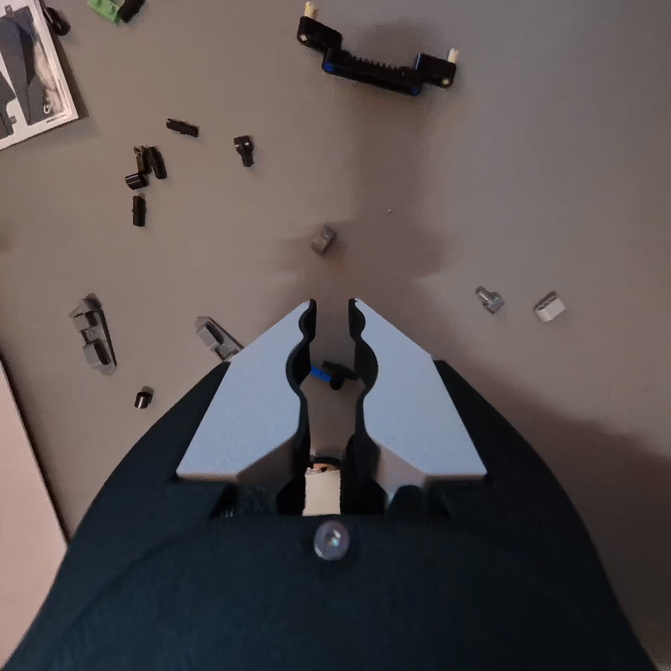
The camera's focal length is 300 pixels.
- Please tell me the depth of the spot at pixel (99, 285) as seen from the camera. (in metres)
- Looks like 0.177 metres.
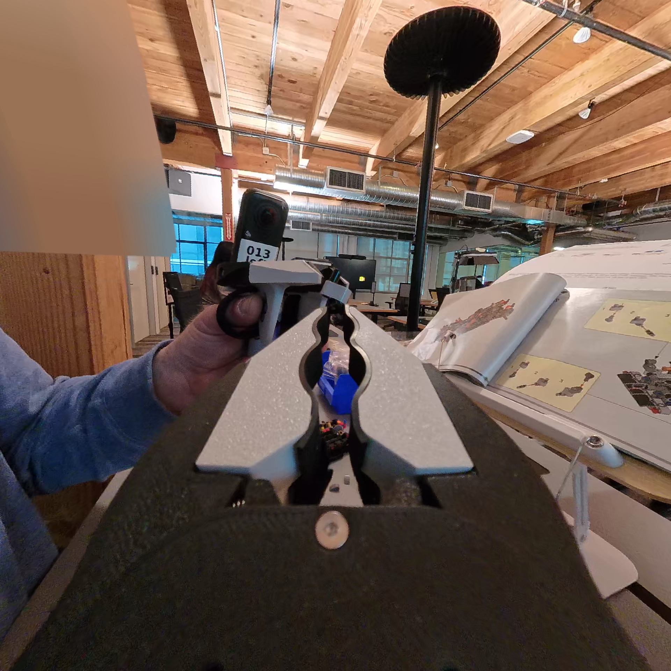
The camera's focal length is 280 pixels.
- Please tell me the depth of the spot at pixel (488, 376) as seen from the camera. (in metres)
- Looks like 0.361 metres.
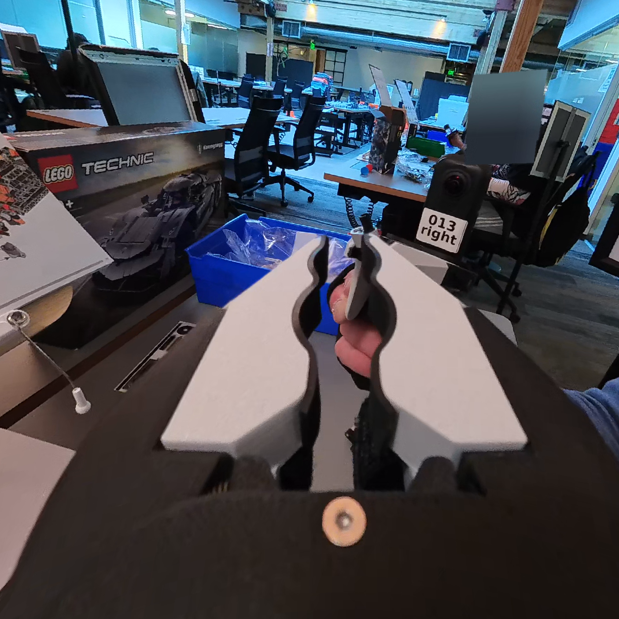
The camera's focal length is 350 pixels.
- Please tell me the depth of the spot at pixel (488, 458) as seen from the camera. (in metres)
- Looks like 0.061 metres.
